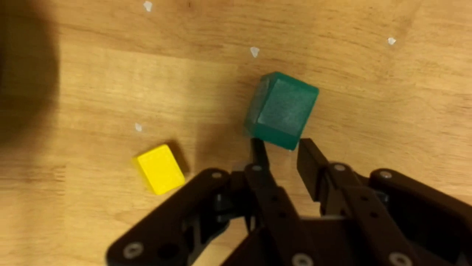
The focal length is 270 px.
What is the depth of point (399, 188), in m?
0.111
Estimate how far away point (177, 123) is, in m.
0.184
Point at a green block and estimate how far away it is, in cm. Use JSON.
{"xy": [287, 107], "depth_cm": 14.9}
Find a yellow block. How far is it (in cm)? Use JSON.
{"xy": [160, 169], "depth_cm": 16.8}
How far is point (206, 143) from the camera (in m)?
0.188
